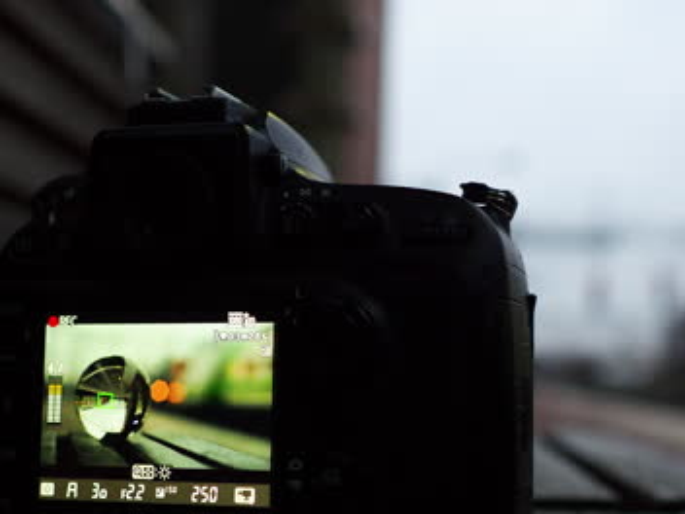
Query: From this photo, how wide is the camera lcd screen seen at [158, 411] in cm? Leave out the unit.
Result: 6.4
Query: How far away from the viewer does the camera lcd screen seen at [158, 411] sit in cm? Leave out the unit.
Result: 40.6
